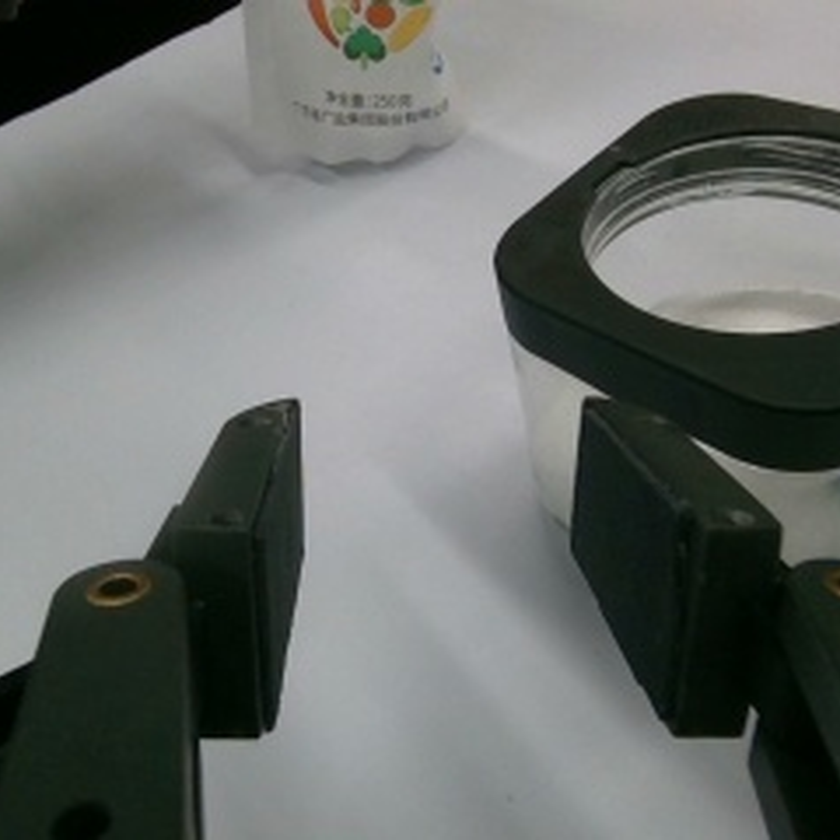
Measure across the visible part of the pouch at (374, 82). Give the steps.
True size ≈ 8.5 cm
Opposite edges: (250, 82), (453, 82)
Apparent size = 453 − 250 = 203 px
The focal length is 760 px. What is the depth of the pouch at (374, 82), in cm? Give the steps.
Distance = focal length × true size / apparent size = 760 × 8.5 / 203 = 31.8 cm
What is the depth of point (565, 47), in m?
0.362
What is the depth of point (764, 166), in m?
0.151
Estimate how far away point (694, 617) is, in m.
0.075
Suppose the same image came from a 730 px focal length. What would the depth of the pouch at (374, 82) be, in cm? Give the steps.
Distance = focal length × true size / apparent size = 730 × 8.5 / 203 = 30.6 cm
